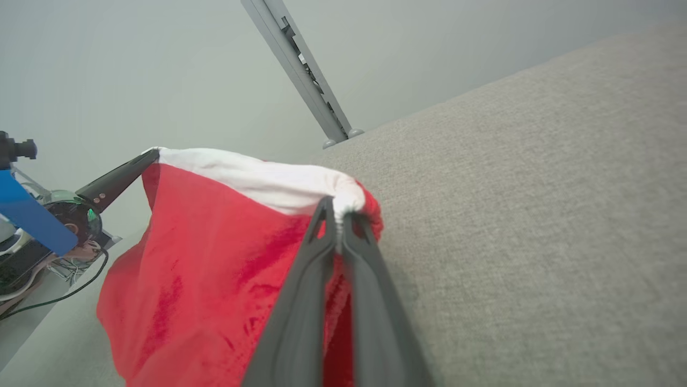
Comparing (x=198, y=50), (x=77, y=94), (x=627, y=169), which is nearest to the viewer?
(x=627, y=169)

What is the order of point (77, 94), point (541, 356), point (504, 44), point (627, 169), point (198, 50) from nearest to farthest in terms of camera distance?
point (541, 356) → point (627, 169) → point (504, 44) → point (198, 50) → point (77, 94)

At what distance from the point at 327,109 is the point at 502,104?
0.42 m

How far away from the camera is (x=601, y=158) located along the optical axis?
0.439 ft

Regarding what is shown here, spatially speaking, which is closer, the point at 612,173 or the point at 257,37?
the point at 612,173

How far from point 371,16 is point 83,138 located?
0.80 m

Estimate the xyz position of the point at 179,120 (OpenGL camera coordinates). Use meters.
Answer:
(-0.387, 0.168, -0.633)

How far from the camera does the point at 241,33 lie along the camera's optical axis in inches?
19.81

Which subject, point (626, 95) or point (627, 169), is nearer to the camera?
point (627, 169)

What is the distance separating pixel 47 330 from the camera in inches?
13.73

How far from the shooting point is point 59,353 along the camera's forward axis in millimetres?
272

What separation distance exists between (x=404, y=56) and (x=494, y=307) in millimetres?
494

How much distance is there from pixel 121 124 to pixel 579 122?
0.87 metres

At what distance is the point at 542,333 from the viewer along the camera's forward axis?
0.10 m

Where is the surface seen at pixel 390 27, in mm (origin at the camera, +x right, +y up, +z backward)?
(91, 292, -468)

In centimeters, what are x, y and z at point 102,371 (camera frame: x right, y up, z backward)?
(-19.5, -14.9, -20.6)

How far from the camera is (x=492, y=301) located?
0.11m

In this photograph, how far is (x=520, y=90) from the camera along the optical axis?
0.22 m

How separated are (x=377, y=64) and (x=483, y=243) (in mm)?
468

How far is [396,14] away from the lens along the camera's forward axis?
454 mm

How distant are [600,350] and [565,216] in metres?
0.06

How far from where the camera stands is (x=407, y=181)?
0.20 meters

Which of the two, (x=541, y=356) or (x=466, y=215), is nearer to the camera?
(x=541, y=356)
